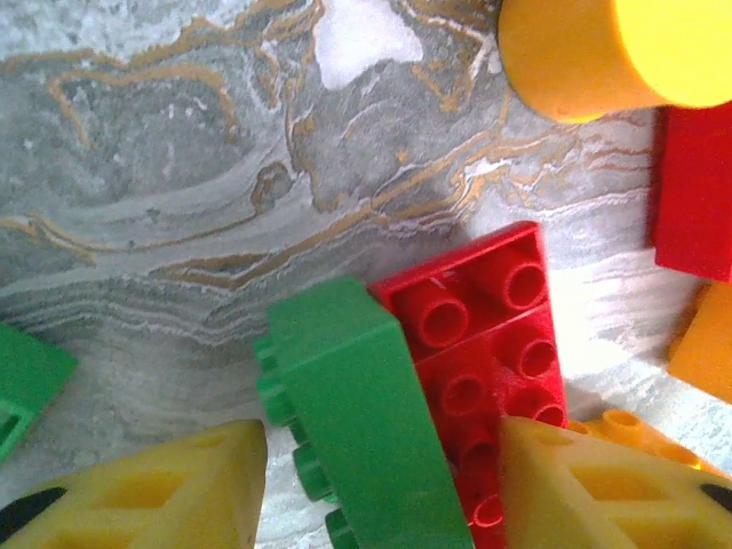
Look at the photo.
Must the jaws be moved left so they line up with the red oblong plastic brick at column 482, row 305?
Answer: no
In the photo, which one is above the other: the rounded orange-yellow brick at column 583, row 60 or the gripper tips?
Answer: the rounded orange-yellow brick at column 583, row 60
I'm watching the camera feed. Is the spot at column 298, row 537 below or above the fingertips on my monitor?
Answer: below
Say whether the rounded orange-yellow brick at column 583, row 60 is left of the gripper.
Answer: no
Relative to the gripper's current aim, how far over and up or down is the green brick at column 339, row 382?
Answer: 0.6 centimetres to the left, 2.9 centimetres up
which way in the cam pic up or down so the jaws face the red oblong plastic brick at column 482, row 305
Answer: up
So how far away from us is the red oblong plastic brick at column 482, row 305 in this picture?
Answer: about 8.4 centimetres
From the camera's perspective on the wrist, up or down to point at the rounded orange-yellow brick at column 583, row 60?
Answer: up
